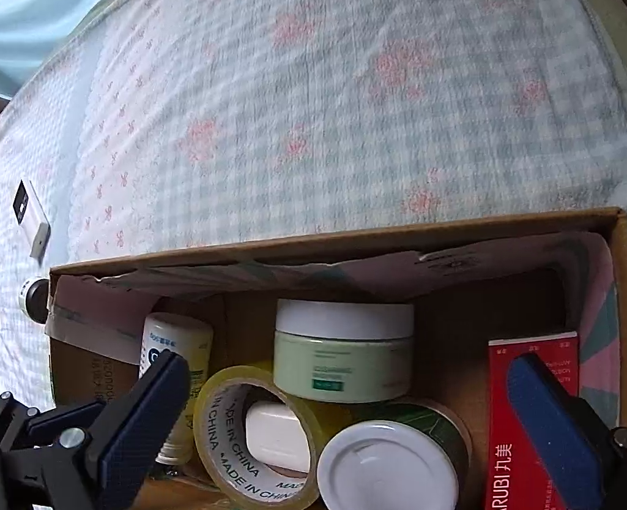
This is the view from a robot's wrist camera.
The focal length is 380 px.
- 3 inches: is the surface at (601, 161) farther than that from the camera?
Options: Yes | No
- Yes
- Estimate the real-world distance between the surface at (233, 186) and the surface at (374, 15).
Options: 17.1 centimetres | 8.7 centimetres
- 17.1 centimetres
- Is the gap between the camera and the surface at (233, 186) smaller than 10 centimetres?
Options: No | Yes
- No
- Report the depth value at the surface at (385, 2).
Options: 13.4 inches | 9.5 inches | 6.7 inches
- 9.5 inches
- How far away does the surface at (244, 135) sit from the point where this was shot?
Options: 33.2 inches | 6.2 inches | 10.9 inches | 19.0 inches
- 10.9 inches
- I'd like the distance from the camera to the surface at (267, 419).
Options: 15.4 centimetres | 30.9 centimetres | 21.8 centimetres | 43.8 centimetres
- 21.8 centimetres
